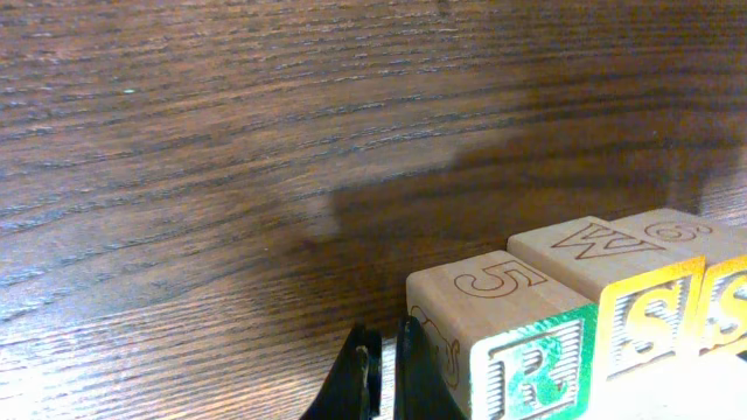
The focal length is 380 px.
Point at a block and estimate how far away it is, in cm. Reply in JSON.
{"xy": [509, 322], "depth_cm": 7.4}
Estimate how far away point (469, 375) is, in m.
0.07
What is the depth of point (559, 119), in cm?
9.9
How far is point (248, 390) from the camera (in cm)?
9.2
